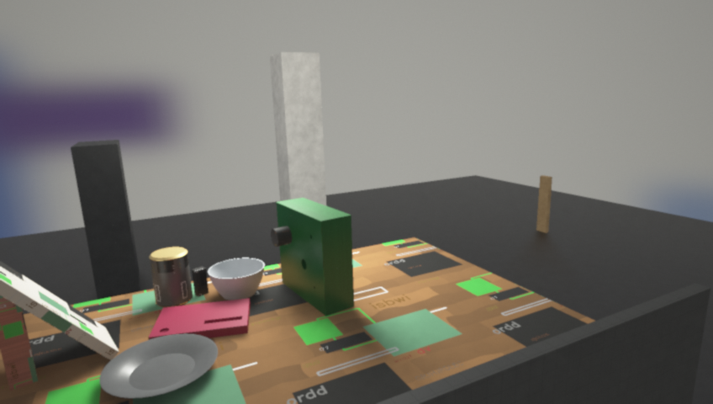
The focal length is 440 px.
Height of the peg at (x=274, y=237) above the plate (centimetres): 3
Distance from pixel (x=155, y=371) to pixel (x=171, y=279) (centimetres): 24
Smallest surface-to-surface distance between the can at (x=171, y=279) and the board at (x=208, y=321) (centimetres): 3
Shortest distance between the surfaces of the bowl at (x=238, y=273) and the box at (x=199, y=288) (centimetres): 1
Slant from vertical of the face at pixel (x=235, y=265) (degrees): 14
